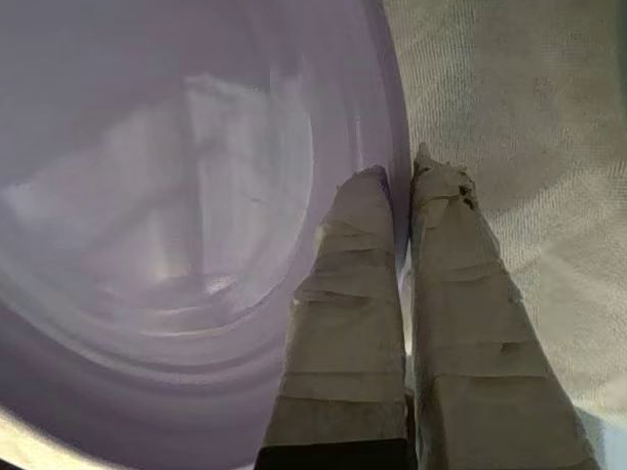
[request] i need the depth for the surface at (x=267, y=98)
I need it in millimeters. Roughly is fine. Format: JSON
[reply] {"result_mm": 165}
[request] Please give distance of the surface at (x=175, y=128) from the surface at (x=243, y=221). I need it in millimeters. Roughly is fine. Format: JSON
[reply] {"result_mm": 32}
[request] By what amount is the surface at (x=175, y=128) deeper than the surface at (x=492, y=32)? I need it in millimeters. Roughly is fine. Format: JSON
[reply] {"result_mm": 56}
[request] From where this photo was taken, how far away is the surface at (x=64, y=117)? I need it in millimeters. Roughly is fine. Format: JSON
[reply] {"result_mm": 202}
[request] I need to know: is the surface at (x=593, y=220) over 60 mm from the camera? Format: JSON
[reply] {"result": true}
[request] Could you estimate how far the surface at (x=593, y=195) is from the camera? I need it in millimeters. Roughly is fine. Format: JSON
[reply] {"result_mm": 134}
